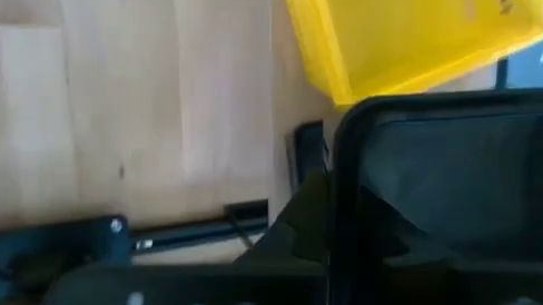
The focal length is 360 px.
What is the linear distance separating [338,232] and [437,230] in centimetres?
7.8

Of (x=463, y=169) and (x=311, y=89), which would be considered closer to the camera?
(x=463, y=169)

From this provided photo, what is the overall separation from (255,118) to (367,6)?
0.502ft

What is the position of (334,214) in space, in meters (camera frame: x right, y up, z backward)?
(0.014, -0.014, -0.082)

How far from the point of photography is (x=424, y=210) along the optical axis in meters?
0.135

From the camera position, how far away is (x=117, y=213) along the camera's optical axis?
0.335m

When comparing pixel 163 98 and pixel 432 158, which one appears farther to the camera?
pixel 163 98

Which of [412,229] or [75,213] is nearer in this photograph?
[412,229]

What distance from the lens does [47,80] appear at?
0.996 ft

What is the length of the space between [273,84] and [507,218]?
0.262 m

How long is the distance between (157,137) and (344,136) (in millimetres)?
285

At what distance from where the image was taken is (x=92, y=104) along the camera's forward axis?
31.8 cm

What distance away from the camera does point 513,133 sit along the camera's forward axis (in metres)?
0.134

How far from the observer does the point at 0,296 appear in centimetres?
29.0

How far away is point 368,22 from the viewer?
33.2cm

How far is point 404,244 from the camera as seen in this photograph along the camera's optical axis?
0.066 metres

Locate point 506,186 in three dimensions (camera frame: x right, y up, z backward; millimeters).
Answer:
(93, -13, -139)
